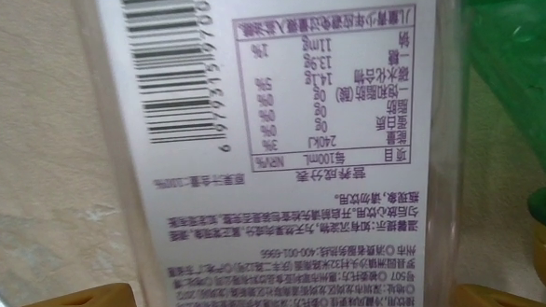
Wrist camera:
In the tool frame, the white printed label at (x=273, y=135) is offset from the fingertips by 0.1 inches to the left, 2.0 inches up and 0.5 inches back.
